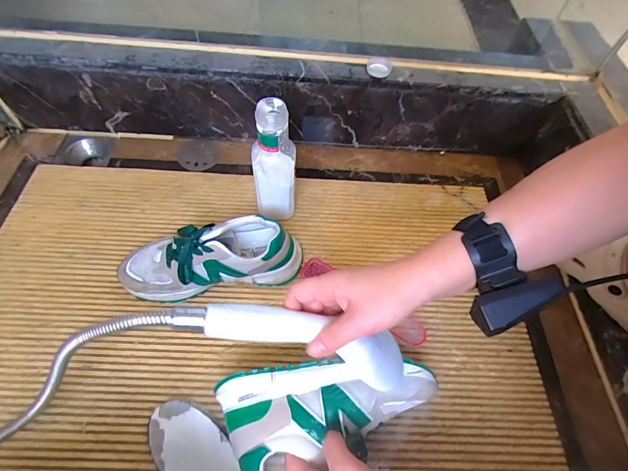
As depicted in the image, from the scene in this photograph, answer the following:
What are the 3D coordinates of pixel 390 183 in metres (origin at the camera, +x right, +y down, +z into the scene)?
(0.140, -0.095, 0.646)

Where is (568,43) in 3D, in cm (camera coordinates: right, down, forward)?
(48.8, -36.8, 68.1)

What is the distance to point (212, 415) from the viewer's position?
0.426 metres

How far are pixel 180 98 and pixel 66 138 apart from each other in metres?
0.236

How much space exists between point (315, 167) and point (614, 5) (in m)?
1.301

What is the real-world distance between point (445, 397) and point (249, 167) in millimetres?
479

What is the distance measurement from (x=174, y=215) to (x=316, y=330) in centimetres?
35.7

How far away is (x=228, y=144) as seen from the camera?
0.679m

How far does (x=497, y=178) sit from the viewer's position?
0.681 metres

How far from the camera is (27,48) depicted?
1.719 feet

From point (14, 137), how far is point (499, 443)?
89.3 cm

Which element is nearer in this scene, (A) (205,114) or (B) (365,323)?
(B) (365,323)

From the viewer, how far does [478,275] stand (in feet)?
1.017

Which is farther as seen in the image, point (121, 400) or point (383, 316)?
point (121, 400)

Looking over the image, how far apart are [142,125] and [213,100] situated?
0.150 metres

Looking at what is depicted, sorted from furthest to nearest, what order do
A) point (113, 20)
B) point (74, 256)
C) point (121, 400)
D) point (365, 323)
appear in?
1. point (113, 20)
2. point (74, 256)
3. point (121, 400)
4. point (365, 323)

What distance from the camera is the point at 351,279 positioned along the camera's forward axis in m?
0.316

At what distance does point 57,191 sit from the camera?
1.878 feet

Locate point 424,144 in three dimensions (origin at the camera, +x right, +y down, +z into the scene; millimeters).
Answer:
(218, -179, 698)

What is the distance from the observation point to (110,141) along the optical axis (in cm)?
66.2

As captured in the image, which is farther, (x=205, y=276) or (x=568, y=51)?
(x=568, y=51)

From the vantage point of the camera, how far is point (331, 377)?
14.80 inches

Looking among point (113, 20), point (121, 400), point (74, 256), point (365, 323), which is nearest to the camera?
point (365, 323)
